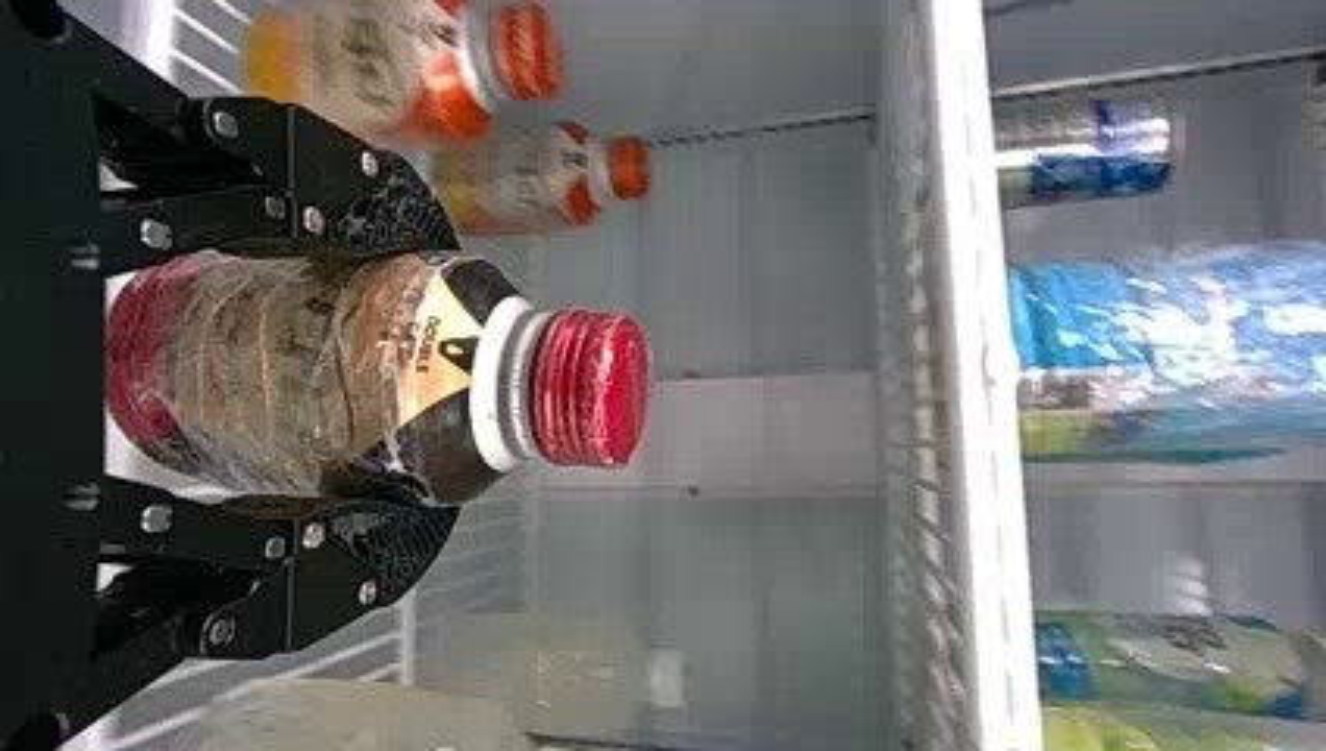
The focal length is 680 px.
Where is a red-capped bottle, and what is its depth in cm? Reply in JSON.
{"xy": [314, 380], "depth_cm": 15.2}
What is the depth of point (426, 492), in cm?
15.4
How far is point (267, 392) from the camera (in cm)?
15.5
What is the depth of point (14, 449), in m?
0.08
